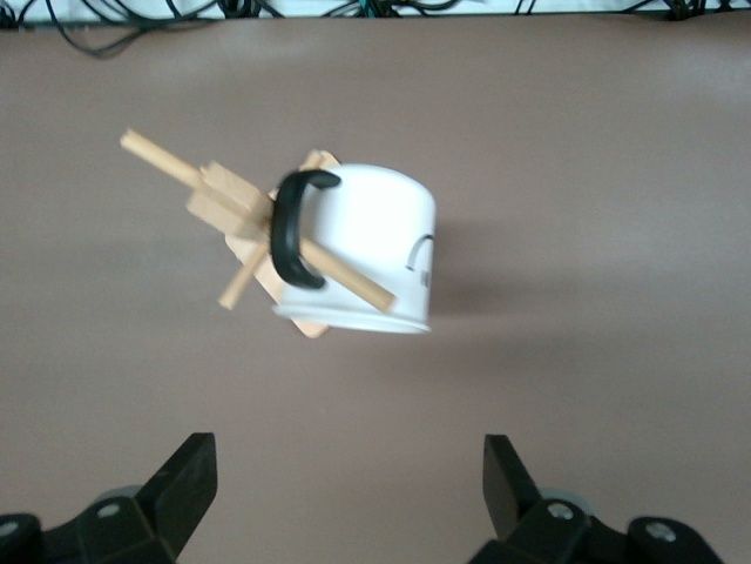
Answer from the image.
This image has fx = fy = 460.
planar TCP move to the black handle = Left 3.5 cm, up 9.0 cm
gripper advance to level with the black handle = 6.4 cm
